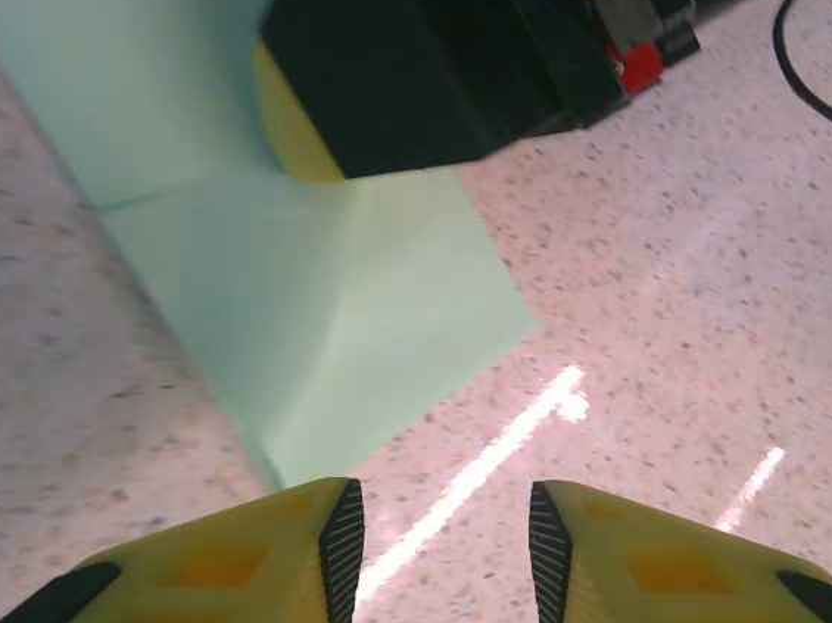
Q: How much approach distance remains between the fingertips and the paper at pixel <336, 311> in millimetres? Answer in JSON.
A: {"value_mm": 79}
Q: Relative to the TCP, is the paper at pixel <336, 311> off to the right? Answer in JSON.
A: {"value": false}
